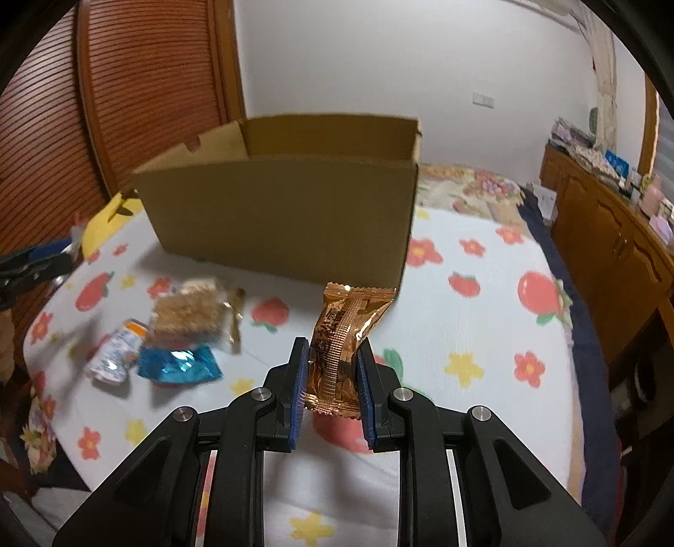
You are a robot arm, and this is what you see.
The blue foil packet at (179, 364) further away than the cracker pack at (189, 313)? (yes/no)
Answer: no
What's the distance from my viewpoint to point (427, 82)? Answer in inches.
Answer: approx. 54.4 in
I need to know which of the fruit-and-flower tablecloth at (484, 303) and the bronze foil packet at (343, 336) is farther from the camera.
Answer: the fruit-and-flower tablecloth
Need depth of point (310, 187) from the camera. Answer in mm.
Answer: approx. 172 mm
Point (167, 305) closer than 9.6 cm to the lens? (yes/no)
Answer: no
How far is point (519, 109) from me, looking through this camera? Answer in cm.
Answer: approx. 122.8 cm
